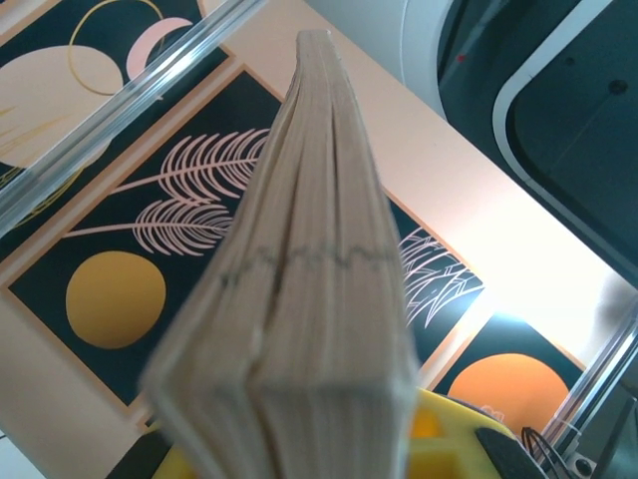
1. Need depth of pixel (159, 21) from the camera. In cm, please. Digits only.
69.7
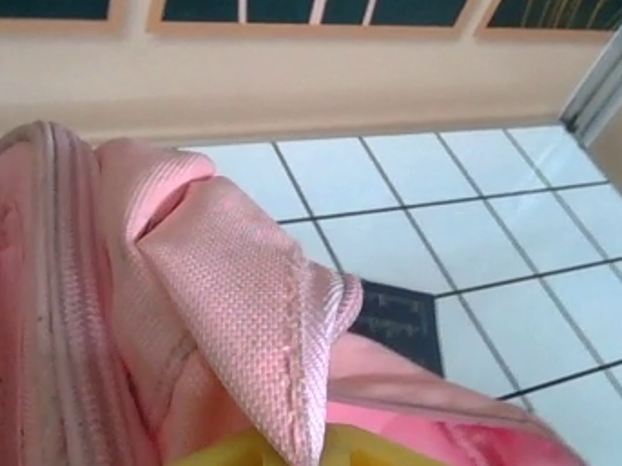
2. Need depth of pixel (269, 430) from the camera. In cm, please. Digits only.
8.2
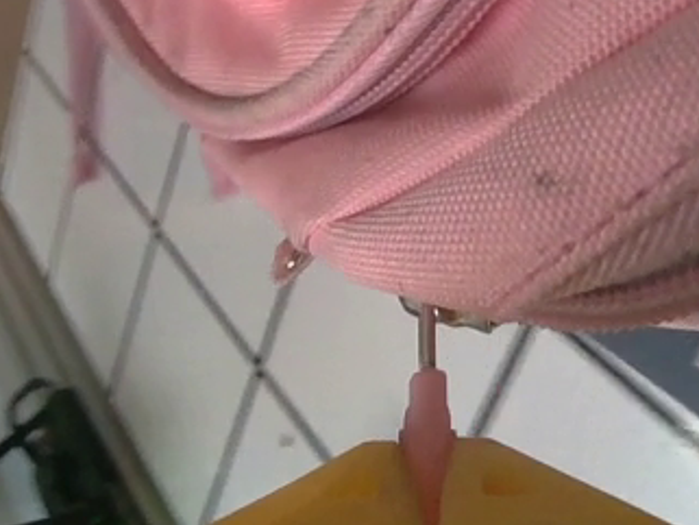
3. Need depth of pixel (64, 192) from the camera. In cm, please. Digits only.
48.9
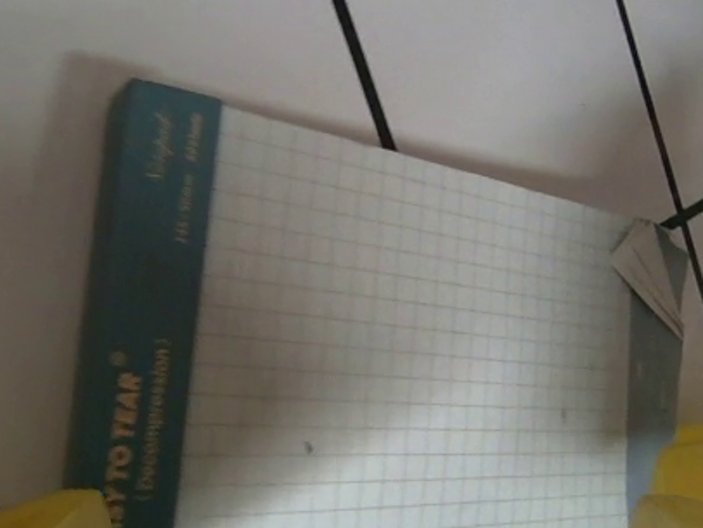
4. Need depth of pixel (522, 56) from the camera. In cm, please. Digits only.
18.0
